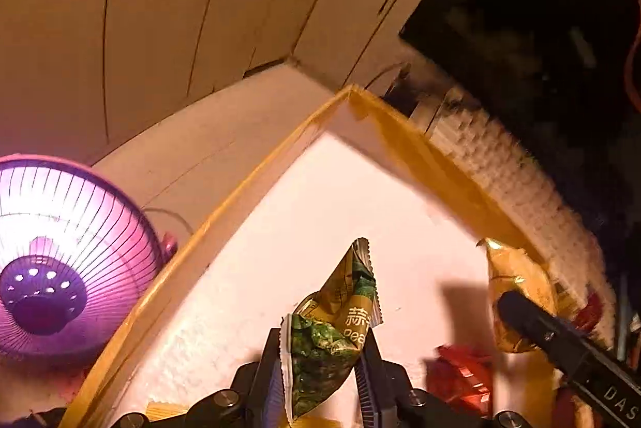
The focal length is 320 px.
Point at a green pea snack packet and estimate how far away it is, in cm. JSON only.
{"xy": [333, 334], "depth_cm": 9.6}
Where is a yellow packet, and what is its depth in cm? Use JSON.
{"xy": [518, 270], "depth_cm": 16.1}
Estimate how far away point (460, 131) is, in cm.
27.5
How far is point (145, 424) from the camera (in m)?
0.07
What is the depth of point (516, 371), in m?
0.20
